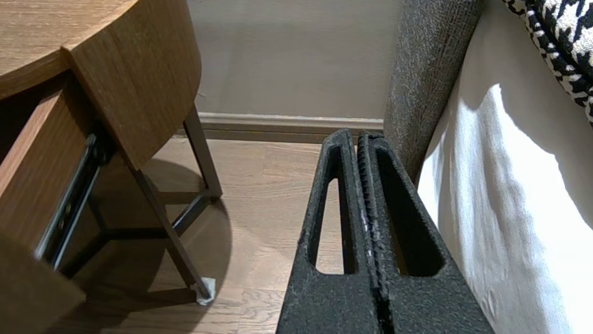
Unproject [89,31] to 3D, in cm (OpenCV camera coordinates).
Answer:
(-16.9, -11.0, 34.0)

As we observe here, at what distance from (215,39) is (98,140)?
64.4 centimetres

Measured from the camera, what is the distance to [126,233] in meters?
1.06

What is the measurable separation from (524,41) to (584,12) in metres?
0.10

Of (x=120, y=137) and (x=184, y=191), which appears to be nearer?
(x=120, y=137)

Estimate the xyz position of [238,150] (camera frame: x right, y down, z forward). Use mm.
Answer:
(-180, -53, 1308)

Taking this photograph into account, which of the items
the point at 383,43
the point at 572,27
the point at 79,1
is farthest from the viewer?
the point at 383,43

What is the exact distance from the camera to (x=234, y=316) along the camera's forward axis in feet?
3.13

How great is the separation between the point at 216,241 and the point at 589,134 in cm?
92.6

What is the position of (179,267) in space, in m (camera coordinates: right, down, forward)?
(-0.248, 0.211, 0.893)

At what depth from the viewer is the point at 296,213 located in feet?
3.71

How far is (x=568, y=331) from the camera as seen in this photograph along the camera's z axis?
0.907ft

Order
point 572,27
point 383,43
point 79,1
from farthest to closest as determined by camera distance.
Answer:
point 383,43 > point 79,1 > point 572,27

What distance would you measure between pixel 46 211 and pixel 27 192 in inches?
1.03

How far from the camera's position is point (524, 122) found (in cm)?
35.1

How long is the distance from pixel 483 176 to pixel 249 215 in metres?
0.81

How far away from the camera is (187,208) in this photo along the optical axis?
1.09 metres

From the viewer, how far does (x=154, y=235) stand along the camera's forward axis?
1.04 m

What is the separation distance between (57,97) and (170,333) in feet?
2.38

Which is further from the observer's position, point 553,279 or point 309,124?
point 309,124

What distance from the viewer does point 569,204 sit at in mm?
295

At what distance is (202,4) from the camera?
90.2 centimetres

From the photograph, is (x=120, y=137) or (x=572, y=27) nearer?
(x=572, y=27)
